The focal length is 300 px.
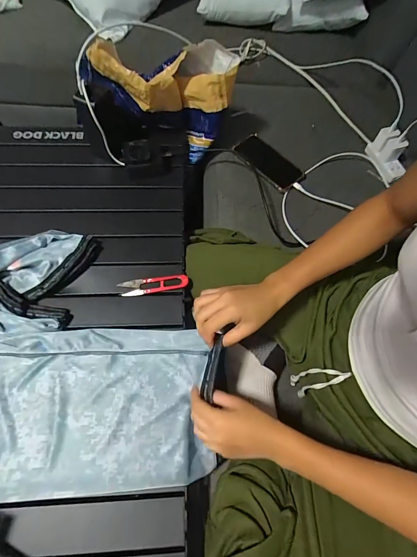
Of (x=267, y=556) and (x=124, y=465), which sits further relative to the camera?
(x=124, y=465)

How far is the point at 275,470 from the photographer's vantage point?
1.301 feet

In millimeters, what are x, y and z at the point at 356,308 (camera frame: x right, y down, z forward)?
(217, 43, 445)

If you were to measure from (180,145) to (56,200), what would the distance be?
288 mm

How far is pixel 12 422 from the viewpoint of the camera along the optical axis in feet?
1.429

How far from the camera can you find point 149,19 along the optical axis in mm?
934

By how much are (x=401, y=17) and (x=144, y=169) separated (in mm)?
742

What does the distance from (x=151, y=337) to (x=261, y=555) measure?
0.946ft

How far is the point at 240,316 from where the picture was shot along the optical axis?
403 mm

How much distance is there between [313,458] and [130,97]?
26.49 inches

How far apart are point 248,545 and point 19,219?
62.5 centimetres

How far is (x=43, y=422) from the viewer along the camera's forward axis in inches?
17.24

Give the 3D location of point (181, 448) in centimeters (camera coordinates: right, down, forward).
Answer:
(-3.9, 24.3, 43.3)

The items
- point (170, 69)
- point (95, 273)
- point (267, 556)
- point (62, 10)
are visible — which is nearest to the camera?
point (267, 556)

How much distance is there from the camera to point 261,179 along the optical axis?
27.37 inches

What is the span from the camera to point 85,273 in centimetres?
54.2

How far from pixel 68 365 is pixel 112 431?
12.0 cm

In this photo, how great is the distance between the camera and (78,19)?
88.0 centimetres

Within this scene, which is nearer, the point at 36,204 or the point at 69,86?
the point at 36,204

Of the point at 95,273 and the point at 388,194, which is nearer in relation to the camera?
the point at 388,194

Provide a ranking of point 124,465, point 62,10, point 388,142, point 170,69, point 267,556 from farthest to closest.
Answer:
point 62,10 > point 388,142 > point 170,69 > point 124,465 > point 267,556

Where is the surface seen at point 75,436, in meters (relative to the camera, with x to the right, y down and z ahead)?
(-0.189, 0.225, 0.432)

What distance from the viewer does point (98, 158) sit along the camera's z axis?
64.9 centimetres
